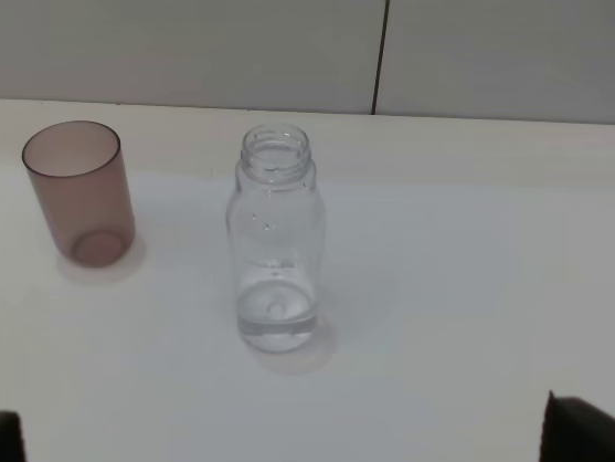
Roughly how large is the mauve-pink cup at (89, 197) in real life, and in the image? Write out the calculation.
Real span: about 11.4 cm
Opposite edges: (60, 123), (115, 263)
Span in pixels = sqrt((115 - 60)^2 + (263 - 123)^2) = 150 px
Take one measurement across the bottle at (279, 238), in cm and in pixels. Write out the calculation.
Real span: about 6.4 cm
Opposite edges: (229, 238), (325, 238)
Span in pixels = 325 - 229 = 96 px
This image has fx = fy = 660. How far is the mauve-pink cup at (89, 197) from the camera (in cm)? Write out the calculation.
Depth = focal length * real span / span in pixels = 660 * 11.4 / 150 = 50.2 cm
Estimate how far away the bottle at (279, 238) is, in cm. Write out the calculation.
Depth = focal length * real span / span in pixels = 660 * 6.4 / 96 = 44.0 cm
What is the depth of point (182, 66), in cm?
68.9
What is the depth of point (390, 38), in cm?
64.4
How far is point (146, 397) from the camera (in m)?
0.45
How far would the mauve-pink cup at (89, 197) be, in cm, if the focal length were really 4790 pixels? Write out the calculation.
Depth = focal length * real span / span in pixels = 4790 * 11.4 / 150 = 364.0 cm
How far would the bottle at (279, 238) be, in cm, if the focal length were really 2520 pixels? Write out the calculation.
Depth = focal length * real span / span in pixels = 2520 * 6.4 / 96 = 168.0 cm
